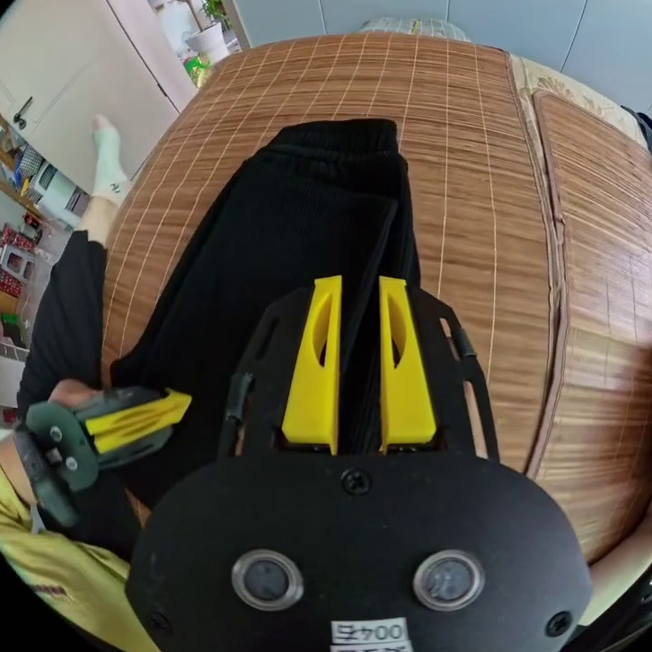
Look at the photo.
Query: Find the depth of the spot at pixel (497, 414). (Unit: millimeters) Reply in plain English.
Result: 221 mm or so.
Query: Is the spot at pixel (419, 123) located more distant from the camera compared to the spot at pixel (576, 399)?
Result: Yes.
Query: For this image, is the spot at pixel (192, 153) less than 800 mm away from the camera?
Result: Yes.
